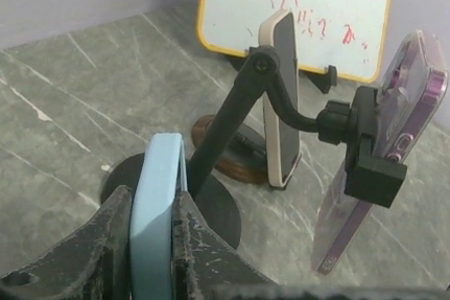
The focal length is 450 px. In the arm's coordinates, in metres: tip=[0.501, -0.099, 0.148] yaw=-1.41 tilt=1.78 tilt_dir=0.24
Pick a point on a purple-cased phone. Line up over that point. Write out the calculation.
Purple-cased phone: pixel (416, 78)
Where the gripper would land: (154, 199)
Offset right in the image ~ 0.115 m
Offset up in the image ~ 0.086 m
Image right, in the arm's axes = (cos(yaw), sin(yaw)) = (cos(-1.41), sin(-1.41)) = (0.160, -0.987)
Image up, in the arm's axes = (-sin(yaw), cos(yaw)) = (0.987, 0.160)
Move = offset right * image right + offset up * image up = 0.115 * (0.160, -0.987) + 0.086 * (0.987, 0.160) = (0.103, -0.100) m
New position = tip + move = (0.501, -0.099) + (0.103, -0.100) = (0.604, -0.199) m
Distance to move = sqrt(0.103**2 + (-0.100)**2) = 0.144 m
Lined up before the move (within 0.02 m)? 0.144 >= 0.02, so no
